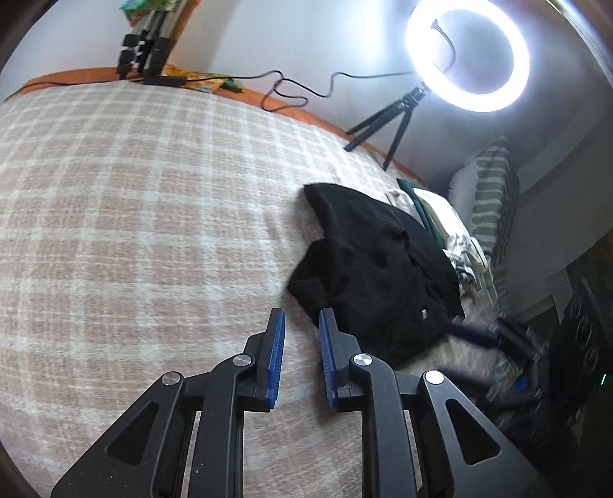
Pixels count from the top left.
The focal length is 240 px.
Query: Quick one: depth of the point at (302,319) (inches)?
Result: The camera is 7.1 inches from the point at (302,319).
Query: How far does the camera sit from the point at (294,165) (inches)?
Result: Roughly 11.0 inches from the viewpoint.
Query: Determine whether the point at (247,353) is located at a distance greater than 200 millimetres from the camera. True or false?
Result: false
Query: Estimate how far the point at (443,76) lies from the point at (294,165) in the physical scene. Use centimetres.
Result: Somewhere around 34.5 centimetres.
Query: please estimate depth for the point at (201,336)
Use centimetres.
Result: Approximately 13.2 centimetres.
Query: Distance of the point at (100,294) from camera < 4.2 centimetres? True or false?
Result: false
